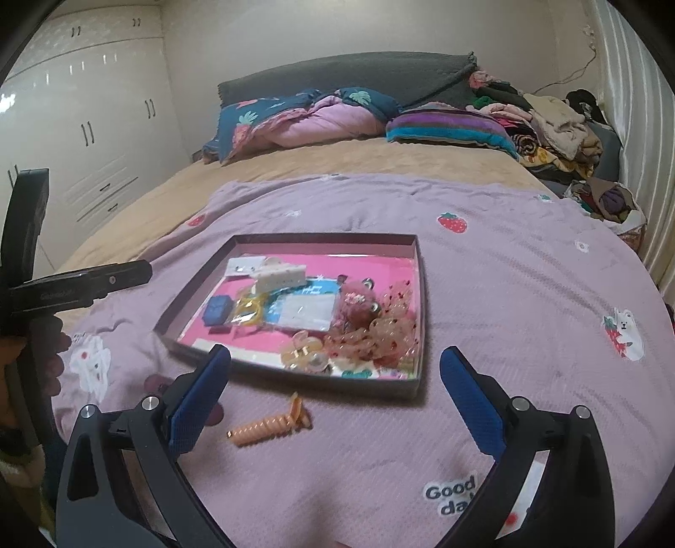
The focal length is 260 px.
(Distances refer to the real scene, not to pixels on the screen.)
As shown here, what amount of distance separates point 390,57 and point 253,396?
224.7 centimetres

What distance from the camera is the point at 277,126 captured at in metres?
1.12

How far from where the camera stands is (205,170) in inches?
49.66

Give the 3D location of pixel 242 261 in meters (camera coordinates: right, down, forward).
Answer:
(-0.148, -0.024, 0.395)

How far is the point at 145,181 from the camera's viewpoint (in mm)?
1887

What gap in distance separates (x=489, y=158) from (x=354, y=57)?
1.51 meters

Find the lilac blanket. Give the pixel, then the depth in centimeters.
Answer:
(527, 295), 27.1 centimeters

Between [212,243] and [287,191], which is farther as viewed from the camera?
[287,191]

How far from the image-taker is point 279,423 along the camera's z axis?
193mm

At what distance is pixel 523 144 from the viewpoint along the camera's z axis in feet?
3.48

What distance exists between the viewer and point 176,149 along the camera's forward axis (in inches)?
86.21

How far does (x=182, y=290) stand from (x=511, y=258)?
485 mm

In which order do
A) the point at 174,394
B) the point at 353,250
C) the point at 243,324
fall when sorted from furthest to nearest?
1. the point at 353,250
2. the point at 243,324
3. the point at 174,394

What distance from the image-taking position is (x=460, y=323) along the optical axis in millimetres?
263

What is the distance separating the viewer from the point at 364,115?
1106 millimetres

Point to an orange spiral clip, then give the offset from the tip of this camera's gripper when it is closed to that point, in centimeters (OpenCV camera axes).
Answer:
(264, 427), offset (-6.2, 9.4, 6.1)

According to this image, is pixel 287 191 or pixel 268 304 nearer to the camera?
pixel 268 304

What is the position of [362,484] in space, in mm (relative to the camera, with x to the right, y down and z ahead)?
(21, 163, 154)

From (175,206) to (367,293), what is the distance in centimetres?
89.1
